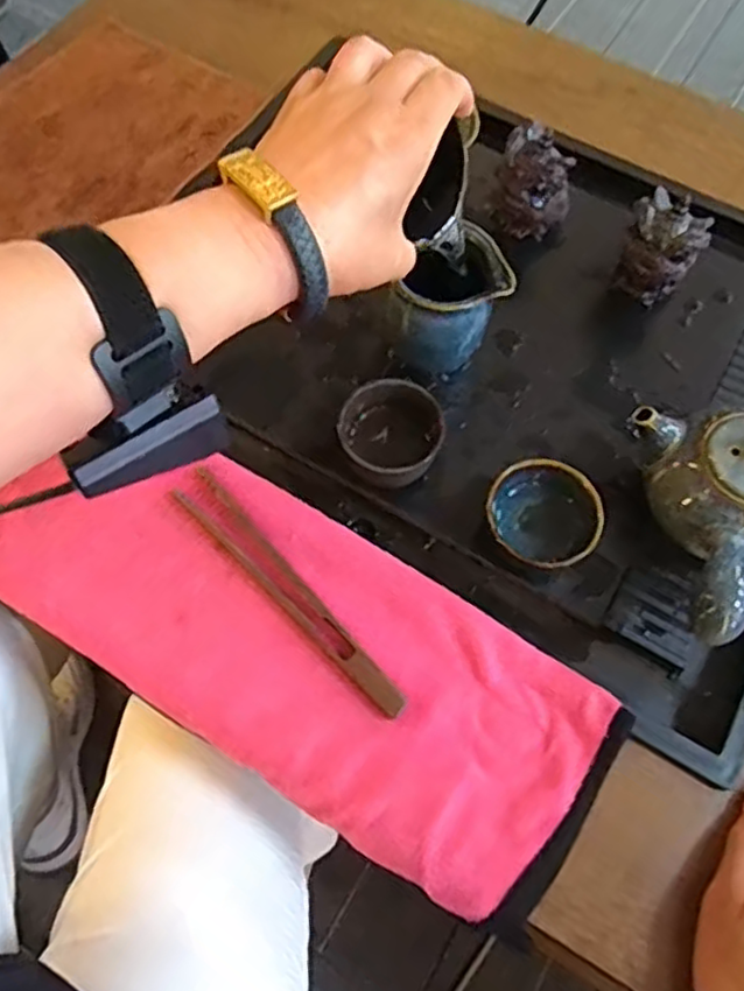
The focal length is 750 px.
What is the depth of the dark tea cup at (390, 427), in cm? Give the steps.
Opposite edges: (389, 378), (390, 490)
Real size: about 6.7 cm
Apparent size = sqrt((390 - 389)^2 + (490 - 378)^2) = 112 px
Depth = focal length * real size / apparent size = 750 * 6.7 / 112 = 44.9 cm
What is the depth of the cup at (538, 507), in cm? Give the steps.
Opposite edges: (485, 514), (605, 514)
Real size: about 6.8 cm
Apparent size = 605 - 485 = 120 px
Depth = focal length * real size / apparent size = 750 * 6.8 / 120 = 42.5 cm
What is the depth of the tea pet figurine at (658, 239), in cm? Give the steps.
Opposite edges: (690, 198), (620, 290)
Real size: about 7.7 cm
Apparent size = sqrt((690 - 620)^2 + (290 - 198)^2) = 116 px
Depth = focal length * real size / apparent size = 750 * 7.7 / 116 = 49.8 cm
